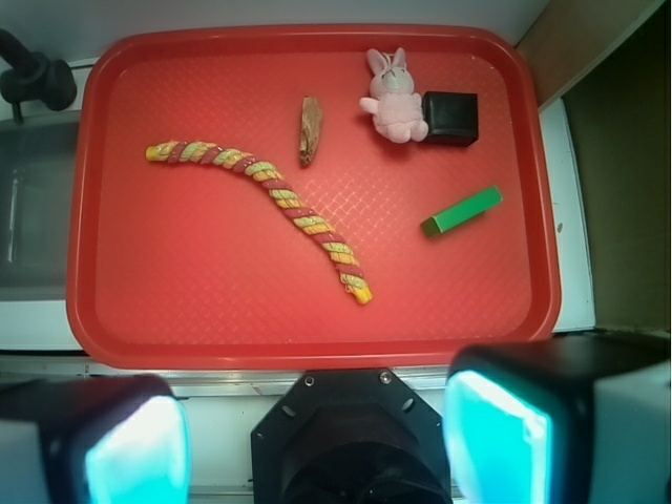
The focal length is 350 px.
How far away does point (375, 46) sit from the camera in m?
0.31

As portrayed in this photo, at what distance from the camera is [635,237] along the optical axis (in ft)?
0.84

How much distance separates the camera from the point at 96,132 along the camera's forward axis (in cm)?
28.5

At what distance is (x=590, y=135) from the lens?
29.1cm

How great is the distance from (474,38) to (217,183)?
0.27m

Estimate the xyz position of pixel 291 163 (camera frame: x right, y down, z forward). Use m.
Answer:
(-0.024, -0.080, 0.296)

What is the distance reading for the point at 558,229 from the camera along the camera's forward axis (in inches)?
11.97

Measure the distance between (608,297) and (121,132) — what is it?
450mm

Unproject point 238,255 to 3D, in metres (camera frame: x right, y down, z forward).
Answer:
(-0.066, -0.001, 0.286)

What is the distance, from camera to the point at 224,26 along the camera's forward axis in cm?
29.6

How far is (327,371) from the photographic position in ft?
0.86

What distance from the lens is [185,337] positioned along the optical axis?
0.913 ft

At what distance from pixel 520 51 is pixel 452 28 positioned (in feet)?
0.23

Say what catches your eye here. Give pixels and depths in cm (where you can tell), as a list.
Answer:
- green block (462, 210): 27.8 cm
- rope (274, 194)

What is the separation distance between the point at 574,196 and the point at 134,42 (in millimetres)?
424
